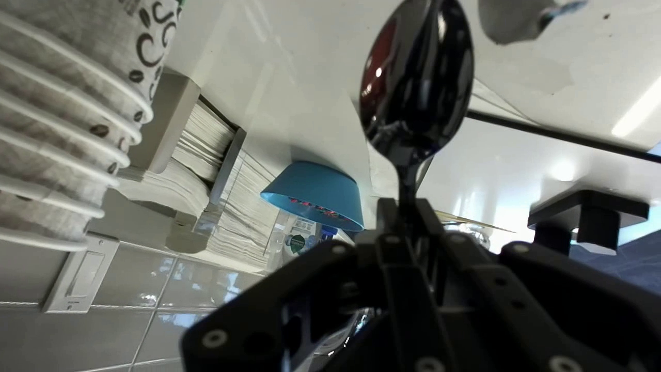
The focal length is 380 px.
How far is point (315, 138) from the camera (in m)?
0.47
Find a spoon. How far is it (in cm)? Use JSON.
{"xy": [417, 77], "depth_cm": 13.9}
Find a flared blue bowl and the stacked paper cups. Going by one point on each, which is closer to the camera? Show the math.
Flared blue bowl: pixel (322, 186), depth ≈ 53.7 cm
Stacked paper cups: pixel (56, 139), depth ≈ 13.4 cm
Depths: 13.4 < 53.7
Answer: stacked paper cups
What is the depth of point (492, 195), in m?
0.44
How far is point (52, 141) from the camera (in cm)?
13.3
